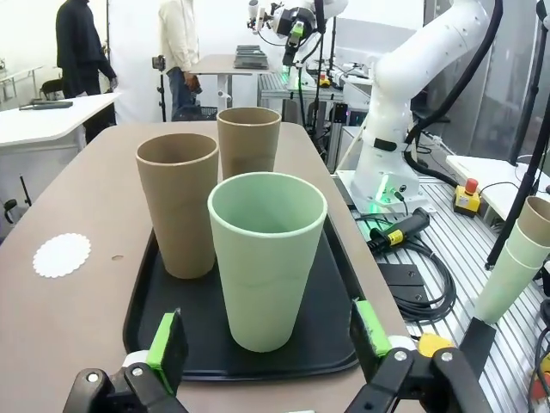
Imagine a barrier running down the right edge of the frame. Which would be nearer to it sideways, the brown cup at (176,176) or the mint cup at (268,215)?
the mint cup
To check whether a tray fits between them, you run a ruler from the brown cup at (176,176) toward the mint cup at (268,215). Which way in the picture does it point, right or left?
right
